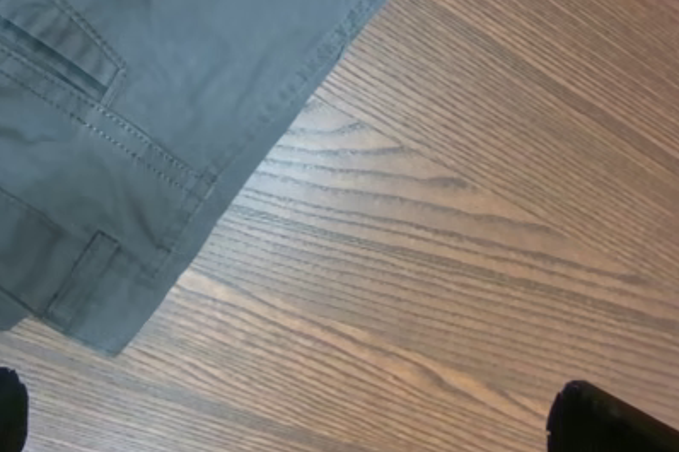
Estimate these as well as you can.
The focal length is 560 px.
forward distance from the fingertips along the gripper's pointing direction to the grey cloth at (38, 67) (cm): 16.0
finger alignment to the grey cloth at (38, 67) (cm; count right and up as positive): [-10.5, 2.3]
